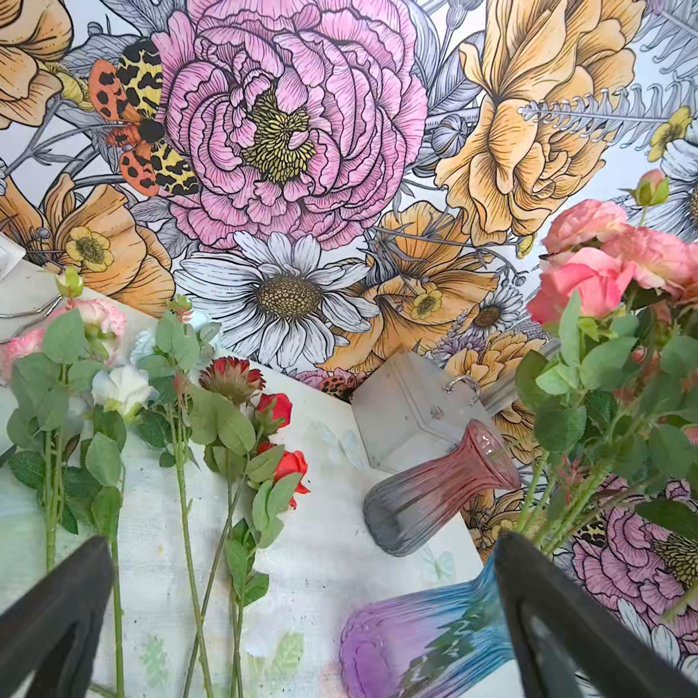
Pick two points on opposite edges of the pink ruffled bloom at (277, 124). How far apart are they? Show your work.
True span ≈ 31.7 cm
Edges: (165, 124), (424, 124)
Span in pixels = 424 - 165 = 259 px
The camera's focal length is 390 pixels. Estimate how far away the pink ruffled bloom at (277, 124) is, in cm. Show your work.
Distance = focal length · true span / span in pixels = 390 · 31.7 / 259 = 47.7 cm
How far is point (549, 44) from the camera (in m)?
0.470
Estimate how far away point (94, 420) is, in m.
0.406
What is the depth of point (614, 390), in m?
0.347
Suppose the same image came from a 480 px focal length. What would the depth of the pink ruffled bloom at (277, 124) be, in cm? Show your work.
Distance = focal length · true span / span in pixels = 480 · 31.7 / 259 = 58.7 cm
